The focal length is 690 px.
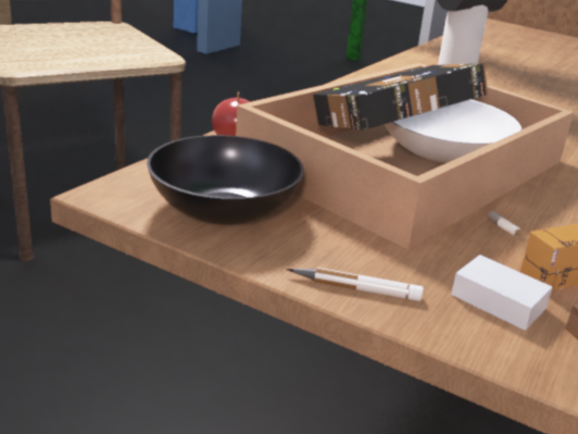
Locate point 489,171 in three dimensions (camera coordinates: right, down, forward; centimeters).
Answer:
(23.0, -5.2, 77.4)

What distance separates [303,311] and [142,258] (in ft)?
0.600

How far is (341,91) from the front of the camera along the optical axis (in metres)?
0.834

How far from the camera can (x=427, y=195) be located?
682 mm

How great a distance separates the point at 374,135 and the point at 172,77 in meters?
0.889

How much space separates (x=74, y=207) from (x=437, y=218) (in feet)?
1.220

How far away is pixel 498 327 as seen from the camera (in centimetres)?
58.8

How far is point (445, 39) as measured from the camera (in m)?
1.124

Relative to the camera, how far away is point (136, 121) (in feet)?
8.503

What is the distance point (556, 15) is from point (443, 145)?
114.5 centimetres

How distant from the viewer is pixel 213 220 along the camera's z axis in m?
0.681

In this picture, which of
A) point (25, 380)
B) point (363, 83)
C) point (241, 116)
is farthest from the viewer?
point (25, 380)

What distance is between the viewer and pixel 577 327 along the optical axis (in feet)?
1.897

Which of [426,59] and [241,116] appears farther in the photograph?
[426,59]

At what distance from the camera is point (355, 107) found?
0.785 metres

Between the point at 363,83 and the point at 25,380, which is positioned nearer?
the point at 363,83

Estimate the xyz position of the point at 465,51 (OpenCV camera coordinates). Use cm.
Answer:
(29.0, -27.2, 111.1)
